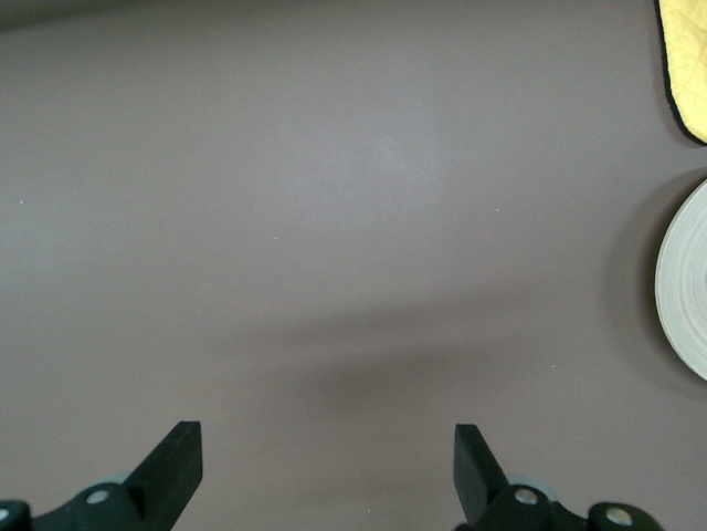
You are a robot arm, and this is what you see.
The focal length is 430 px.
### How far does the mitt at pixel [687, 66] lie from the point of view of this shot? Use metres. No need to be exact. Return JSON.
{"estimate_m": 0.49}

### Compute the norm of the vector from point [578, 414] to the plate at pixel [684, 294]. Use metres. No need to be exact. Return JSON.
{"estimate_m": 0.19}

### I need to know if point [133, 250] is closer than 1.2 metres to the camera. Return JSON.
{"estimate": true}

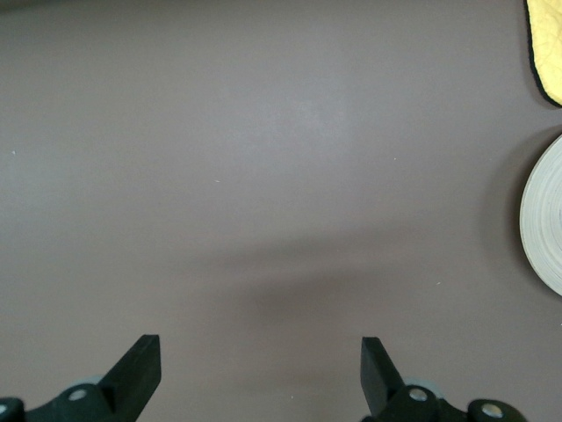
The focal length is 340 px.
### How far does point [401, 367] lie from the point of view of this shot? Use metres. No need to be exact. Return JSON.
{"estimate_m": 0.56}

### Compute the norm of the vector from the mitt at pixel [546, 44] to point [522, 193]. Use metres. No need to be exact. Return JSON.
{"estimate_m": 0.21}

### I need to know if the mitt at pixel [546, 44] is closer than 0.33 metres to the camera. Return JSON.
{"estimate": false}

